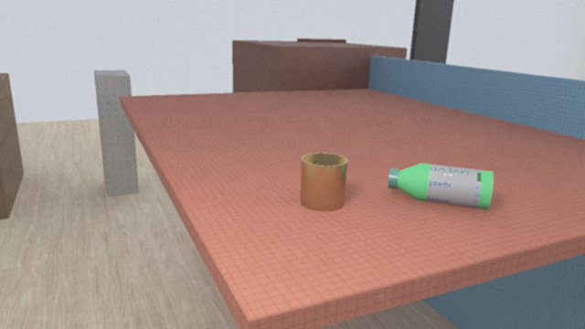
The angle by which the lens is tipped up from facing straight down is 73 degrees.
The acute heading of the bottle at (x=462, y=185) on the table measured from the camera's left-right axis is 18 degrees.
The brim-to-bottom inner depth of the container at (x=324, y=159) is 0.06 meters.
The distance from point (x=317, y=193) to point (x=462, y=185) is 0.20 meters.
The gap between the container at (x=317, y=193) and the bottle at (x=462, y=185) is 0.07 meters.
